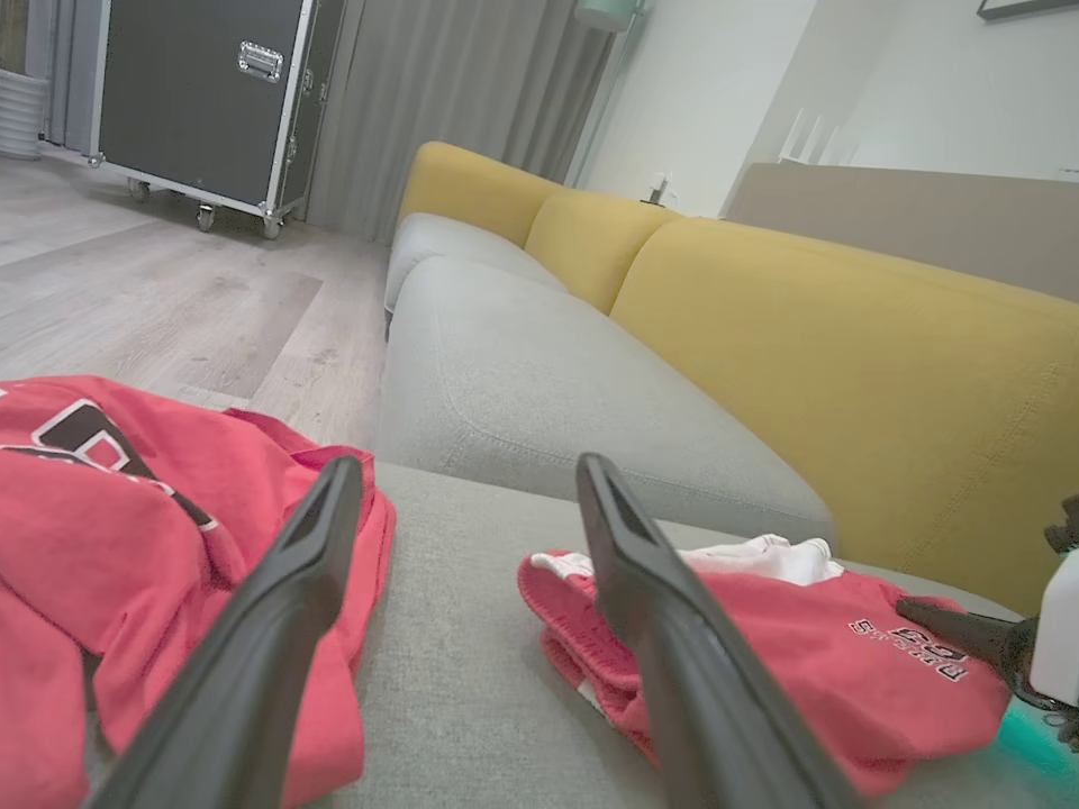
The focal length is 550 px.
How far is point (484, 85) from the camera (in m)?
3.130
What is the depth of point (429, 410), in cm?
64.1
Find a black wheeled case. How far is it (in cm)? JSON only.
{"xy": [206, 102], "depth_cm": 208.1}
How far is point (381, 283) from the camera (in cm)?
246.2
